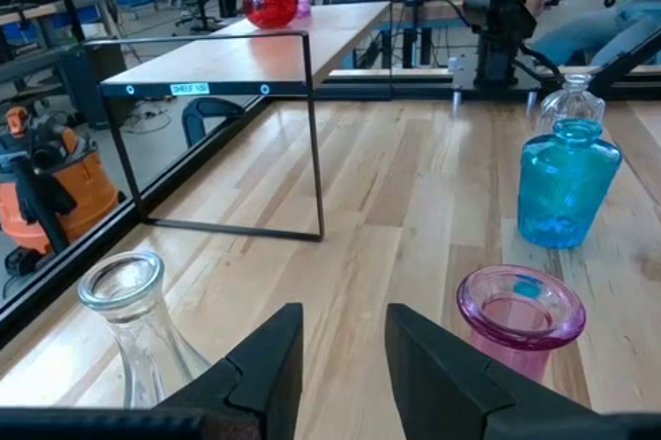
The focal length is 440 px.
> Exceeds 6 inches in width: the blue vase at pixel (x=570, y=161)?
no
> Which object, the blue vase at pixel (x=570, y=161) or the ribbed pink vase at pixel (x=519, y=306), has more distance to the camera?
blue vase
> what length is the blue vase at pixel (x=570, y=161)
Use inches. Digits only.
4.1
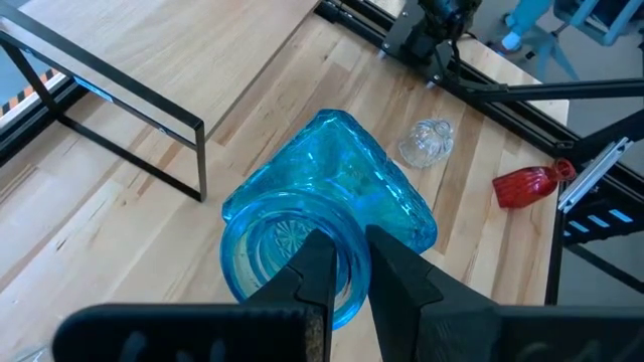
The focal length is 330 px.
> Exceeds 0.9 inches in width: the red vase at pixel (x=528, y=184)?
yes
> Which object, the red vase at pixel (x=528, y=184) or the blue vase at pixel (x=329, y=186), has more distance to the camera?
red vase
